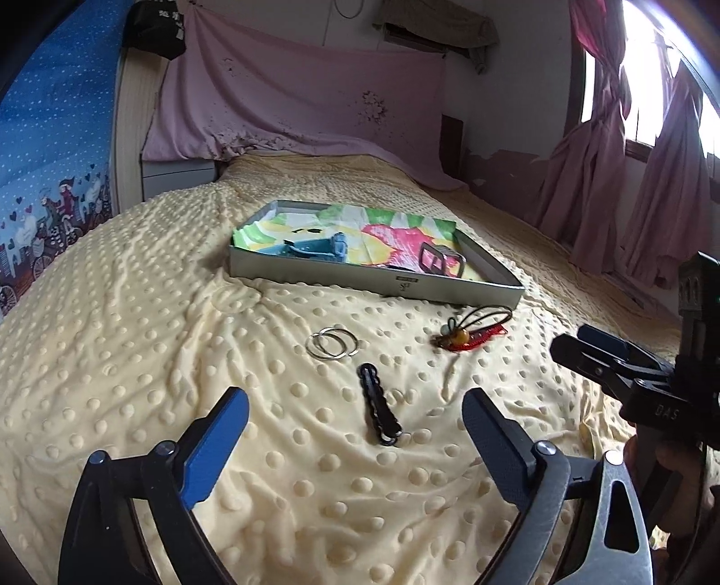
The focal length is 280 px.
Euclidean distance the spot at pixel <513, 350> to the spot at pixel <264, 99> (inches) = 64.1
Euclidean distance the spot at pixel <189, 276> to the spot at pixel <331, 85> (inches) = 64.5
Euclidean distance the spot at pixel <465, 303> to the spot at pixel <233, 528> (inches) = 11.8
